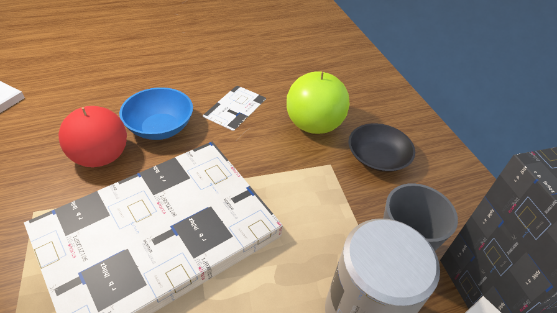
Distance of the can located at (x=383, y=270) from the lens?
11.9 inches
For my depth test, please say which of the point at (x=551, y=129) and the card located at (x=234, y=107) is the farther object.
the point at (x=551, y=129)
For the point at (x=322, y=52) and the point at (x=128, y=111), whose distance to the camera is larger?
the point at (x=322, y=52)
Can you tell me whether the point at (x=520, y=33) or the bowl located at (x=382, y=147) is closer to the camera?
the bowl located at (x=382, y=147)
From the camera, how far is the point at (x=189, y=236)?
16.3 inches
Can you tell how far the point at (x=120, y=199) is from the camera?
17.3 inches
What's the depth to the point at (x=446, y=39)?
88.7 inches
